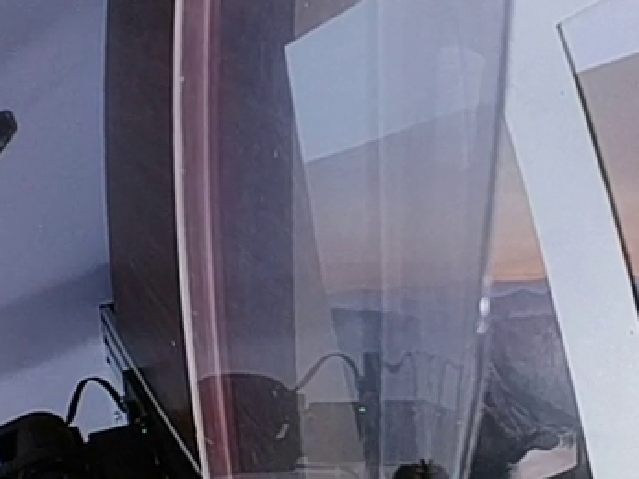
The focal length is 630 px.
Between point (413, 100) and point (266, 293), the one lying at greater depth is point (266, 293).
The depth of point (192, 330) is 36 cm.
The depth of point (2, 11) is 54 cm.
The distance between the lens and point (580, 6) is 13 cm.
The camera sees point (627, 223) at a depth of 13 cm.
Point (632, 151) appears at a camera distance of 13 cm.
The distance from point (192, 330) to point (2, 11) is 40 cm.
